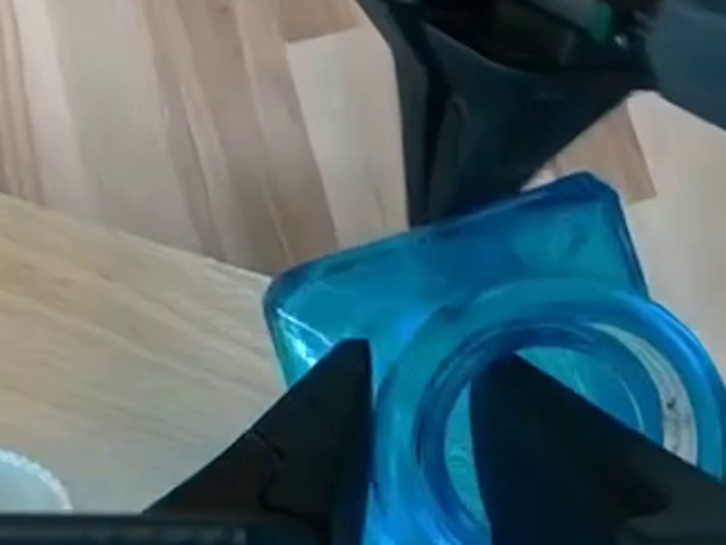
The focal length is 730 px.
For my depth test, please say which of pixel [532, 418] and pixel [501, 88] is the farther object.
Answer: pixel [501, 88]
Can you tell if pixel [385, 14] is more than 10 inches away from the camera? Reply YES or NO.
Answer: NO
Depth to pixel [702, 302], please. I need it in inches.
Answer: 12 inches
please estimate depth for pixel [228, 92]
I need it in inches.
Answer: 11 inches
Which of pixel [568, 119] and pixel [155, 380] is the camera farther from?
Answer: pixel [155, 380]
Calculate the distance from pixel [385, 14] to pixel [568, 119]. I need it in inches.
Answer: 2 inches
